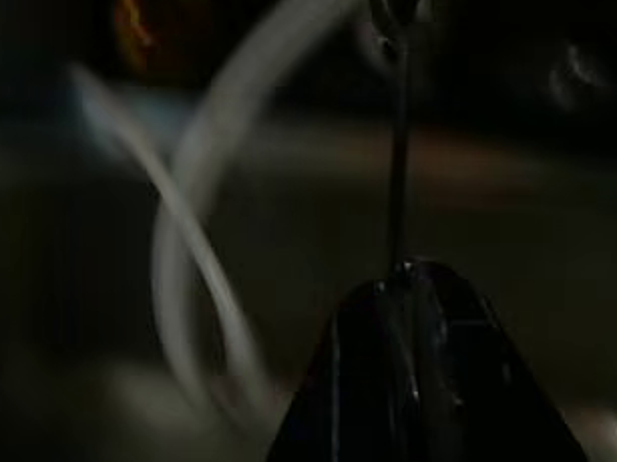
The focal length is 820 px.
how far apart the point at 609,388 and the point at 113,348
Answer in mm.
296 millimetres

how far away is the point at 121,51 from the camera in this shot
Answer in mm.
444 millimetres

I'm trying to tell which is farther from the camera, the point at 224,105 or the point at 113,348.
the point at 113,348

